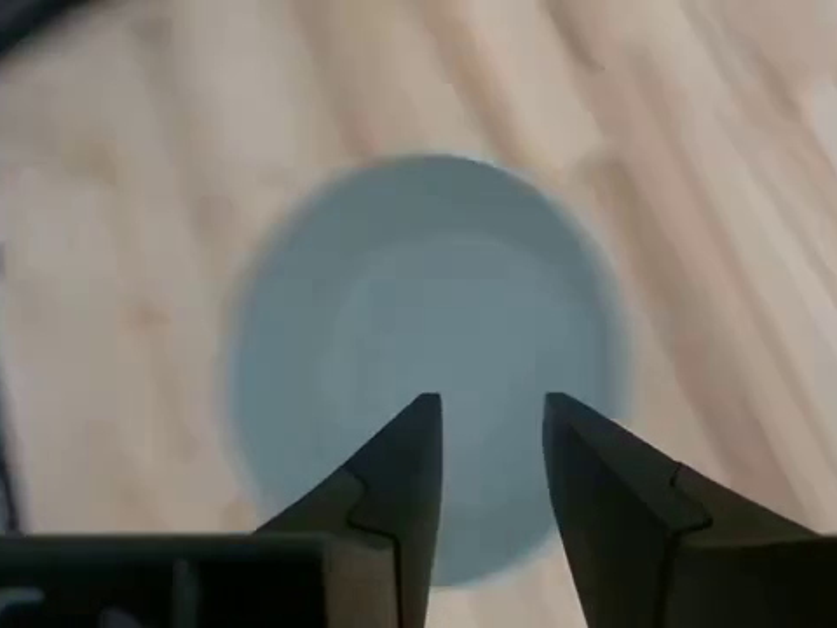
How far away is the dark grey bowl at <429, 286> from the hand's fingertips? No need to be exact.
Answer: 16 cm.
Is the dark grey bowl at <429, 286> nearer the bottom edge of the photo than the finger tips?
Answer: No.
